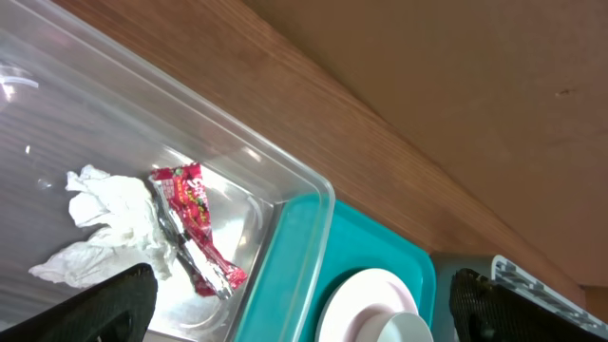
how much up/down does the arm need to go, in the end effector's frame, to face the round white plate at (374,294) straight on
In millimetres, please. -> down: 267 mm
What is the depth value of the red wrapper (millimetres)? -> 293 mm
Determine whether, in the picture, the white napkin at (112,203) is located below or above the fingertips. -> above
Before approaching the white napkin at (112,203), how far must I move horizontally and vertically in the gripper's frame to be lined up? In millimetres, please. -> left: 167 mm and down: 70 mm
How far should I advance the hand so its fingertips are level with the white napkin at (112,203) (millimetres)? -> 156 mm
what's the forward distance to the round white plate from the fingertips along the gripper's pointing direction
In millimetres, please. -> 238 mm
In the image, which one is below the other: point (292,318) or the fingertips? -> point (292,318)
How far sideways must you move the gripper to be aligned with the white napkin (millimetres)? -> left: 167 mm
